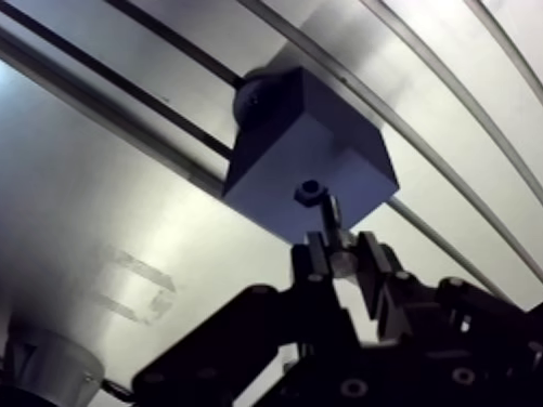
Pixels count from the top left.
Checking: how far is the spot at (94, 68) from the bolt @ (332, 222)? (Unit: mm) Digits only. 201
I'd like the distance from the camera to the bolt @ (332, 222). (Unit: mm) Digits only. 188
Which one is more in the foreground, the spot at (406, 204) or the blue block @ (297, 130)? blue block @ (297, 130)
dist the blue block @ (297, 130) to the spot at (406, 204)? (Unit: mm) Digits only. 153
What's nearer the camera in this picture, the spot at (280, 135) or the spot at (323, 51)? spot at (280, 135)
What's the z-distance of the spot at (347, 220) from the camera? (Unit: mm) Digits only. 247
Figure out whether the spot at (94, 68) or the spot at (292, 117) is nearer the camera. spot at (292, 117)
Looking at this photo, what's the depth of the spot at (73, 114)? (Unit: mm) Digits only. 273
